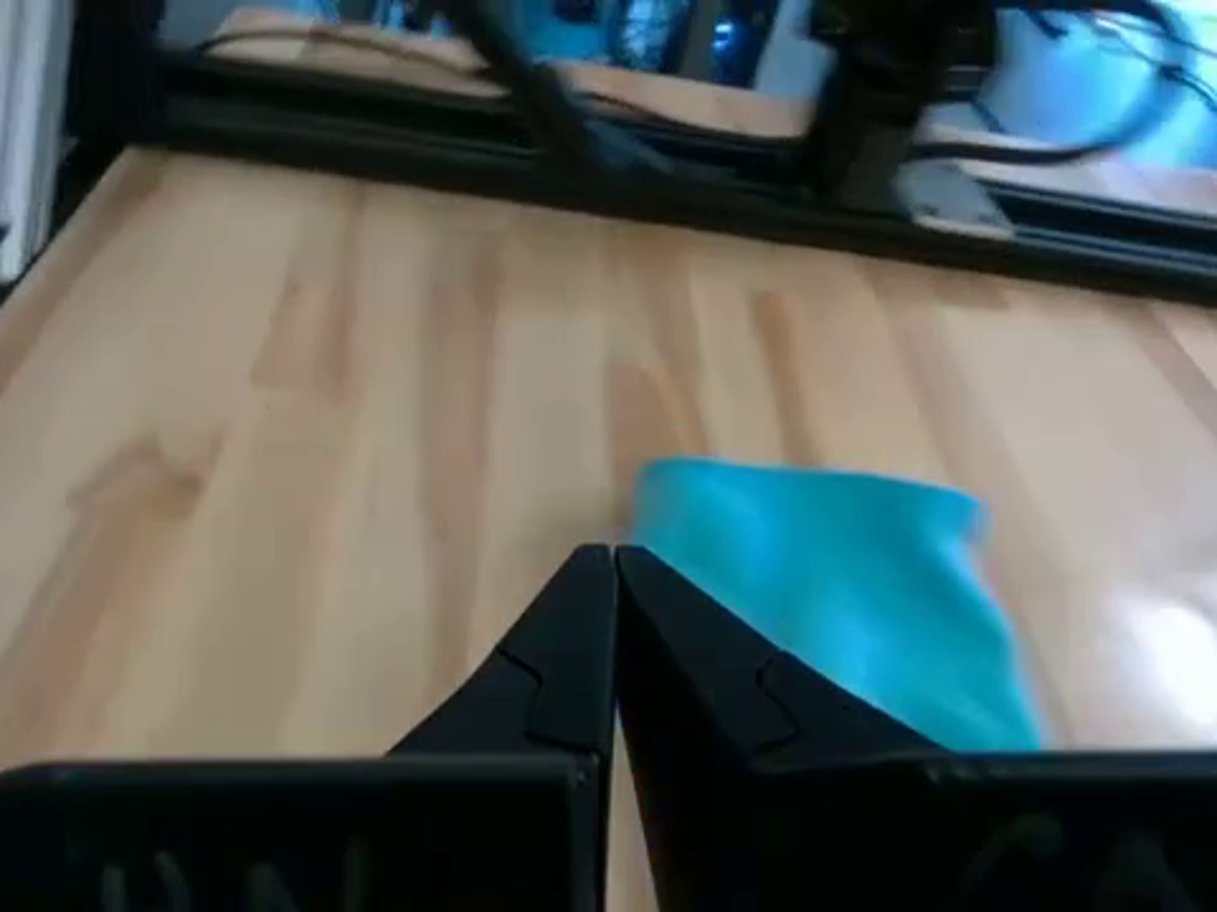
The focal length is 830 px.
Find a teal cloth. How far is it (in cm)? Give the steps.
Location: (832, 553)
Edges: (678, 459), (1015, 655)
Apparent size = √((1015 − 678)² + (655 − 459)²) = 390 px
Real size ≈ 11.1 cm
Distance from the camera = focal length × real size / apparent size = 830 × 11.1 / 390 = 23.6 cm
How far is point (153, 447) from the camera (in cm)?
27.5
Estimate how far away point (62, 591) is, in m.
0.23
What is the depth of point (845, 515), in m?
0.26
